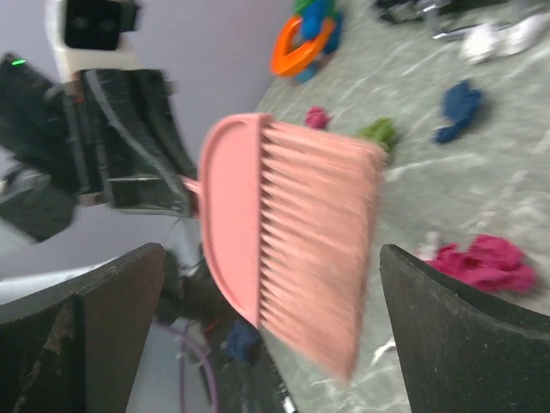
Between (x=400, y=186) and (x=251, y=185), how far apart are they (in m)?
0.246

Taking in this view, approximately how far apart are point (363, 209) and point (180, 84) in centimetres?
61.4

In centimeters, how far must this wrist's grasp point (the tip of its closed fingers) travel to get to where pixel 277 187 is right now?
4.1

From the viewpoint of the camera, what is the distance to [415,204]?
0.366 metres

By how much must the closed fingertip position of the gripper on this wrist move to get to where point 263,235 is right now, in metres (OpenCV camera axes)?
(-0.004, -0.003, 0.043)

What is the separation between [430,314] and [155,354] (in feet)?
2.052

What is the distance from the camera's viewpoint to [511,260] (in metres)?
0.259

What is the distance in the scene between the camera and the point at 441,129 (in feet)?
1.188

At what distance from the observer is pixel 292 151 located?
0.543 ft

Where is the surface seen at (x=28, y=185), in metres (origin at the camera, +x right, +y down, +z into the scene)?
(-0.215, -0.018, 0.328)

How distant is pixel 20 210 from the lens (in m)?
0.342

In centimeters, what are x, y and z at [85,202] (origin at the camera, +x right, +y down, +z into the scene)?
(-14.2, -0.3, 28.2)

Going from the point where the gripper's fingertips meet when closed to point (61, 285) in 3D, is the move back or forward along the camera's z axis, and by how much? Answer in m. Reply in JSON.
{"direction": "back", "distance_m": 0.047}

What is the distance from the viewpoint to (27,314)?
79 mm

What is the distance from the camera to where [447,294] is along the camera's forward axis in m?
0.091

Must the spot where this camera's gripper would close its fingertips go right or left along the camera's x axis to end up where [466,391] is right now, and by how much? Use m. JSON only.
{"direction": "right", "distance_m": 0.042}

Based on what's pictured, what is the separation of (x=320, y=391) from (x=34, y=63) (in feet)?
2.030

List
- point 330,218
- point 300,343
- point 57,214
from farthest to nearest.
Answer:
point 57,214, point 300,343, point 330,218

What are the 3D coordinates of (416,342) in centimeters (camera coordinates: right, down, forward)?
(4.0, 3.9, 10.5)

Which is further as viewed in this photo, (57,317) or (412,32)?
(412,32)

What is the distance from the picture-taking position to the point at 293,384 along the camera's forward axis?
0.410 metres

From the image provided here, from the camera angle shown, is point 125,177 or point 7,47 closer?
point 125,177

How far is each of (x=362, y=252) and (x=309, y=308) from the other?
0.046 m

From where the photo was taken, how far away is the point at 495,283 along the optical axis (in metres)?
0.260

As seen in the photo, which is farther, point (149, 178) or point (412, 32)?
point (412, 32)

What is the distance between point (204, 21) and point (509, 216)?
57.4cm

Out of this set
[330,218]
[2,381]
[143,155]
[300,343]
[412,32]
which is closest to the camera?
[2,381]
